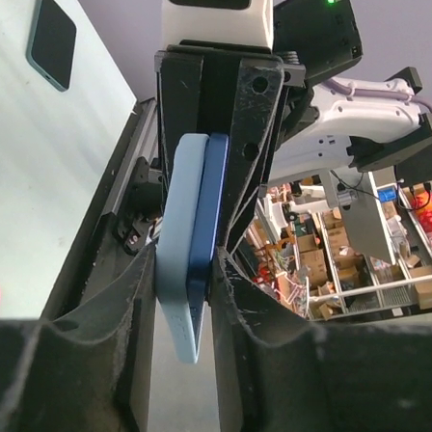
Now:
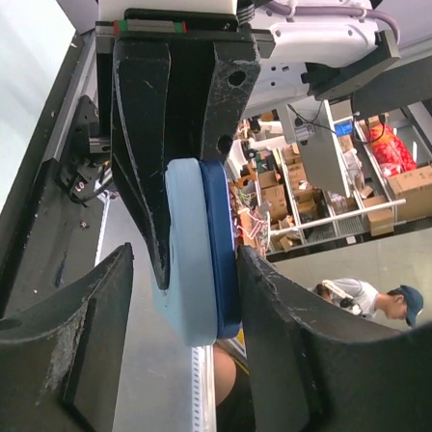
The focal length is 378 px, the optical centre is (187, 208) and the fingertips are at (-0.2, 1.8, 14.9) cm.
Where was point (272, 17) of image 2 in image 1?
[335, 96]
